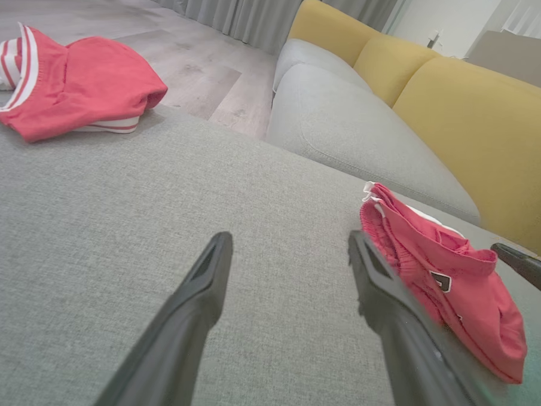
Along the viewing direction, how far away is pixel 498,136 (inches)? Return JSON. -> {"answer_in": 32.5}
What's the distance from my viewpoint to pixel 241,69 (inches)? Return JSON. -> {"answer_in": 92.9}
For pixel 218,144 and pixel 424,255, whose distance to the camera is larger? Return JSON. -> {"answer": "pixel 218,144"}
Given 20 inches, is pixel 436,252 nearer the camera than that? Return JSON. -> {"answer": true}
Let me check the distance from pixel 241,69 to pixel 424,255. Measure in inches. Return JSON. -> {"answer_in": 95.0}
